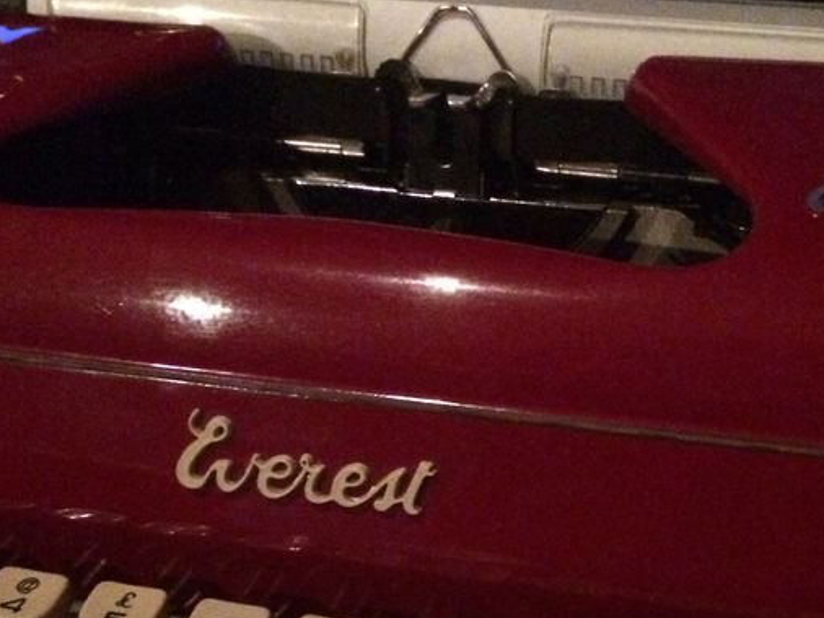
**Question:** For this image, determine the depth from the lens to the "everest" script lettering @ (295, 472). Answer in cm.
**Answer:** 31.5 centimeters

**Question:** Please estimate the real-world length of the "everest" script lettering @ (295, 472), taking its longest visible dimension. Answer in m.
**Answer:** 0.042 meters

